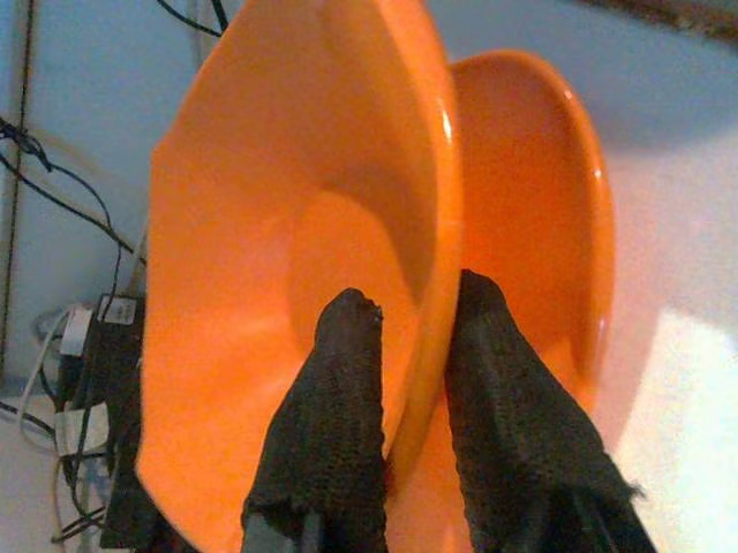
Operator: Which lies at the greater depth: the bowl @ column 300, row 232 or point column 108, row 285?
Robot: point column 108, row 285
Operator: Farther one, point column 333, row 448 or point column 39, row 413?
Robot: point column 39, row 413
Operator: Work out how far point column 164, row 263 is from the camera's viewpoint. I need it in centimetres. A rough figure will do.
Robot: 24 cm
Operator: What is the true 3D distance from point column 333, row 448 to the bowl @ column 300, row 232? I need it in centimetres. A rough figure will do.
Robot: 16 cm
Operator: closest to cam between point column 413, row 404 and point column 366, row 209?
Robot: point column 413, row 404
